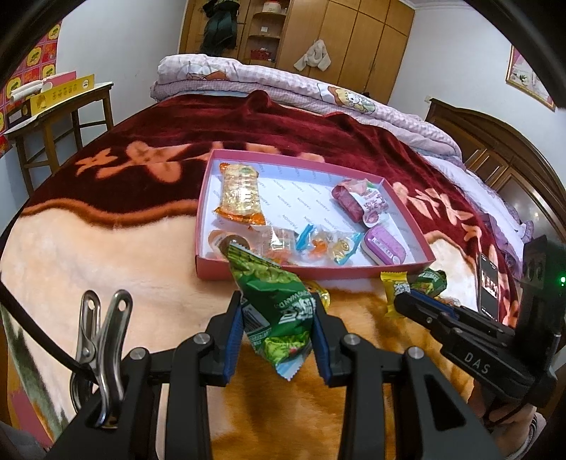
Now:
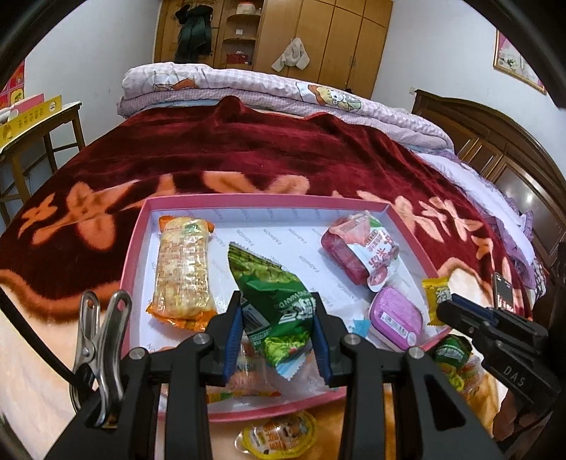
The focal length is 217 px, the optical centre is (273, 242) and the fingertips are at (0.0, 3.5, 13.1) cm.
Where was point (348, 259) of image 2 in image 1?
[350, 204]
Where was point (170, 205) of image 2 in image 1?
[229, 156]
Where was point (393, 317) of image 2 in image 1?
[382, 242]
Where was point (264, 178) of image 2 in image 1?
[292, 152]
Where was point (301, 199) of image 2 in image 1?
[319, 165]
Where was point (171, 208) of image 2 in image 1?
[229, 158]
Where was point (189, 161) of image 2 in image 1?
[232, 136]
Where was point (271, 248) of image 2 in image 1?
[297, 193]
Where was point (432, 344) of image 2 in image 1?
[412, 268]
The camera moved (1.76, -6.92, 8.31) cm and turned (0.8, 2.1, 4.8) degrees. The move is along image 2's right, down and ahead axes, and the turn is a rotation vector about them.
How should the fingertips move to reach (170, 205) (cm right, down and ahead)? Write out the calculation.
Same point in image 1: (229, 156)
Lens distortion: too large to triangulate
Depth by eye ≈ 18.2 cm
Right of the camera ≈ -9.5 cm
Down from the camera ≈ -3.4 cm
From the fingertips = (right, down, depth) - fingertips = (-9.5, -3.4, 18.2) - (0.0, 3.5, 13.1) = (-9.5, -6.9, 5.1) cm
Between the fingers? no
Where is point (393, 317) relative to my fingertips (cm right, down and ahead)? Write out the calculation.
Same point in image 1: (382, 242)
Lens distortion: too large to triangulate
Depth by eye ≈ 15.4 cm
Right of the camera ≈ 10.1 cm
Down from the camera ≈ 6.3 cm
From the fingertips = (right, down, depth) - fingertips = (10.1, 6.3, 15.4) - (0.0, 3.5, 13.1) = (10.1, 2.8, 2.3) cm
Between the fingers? no
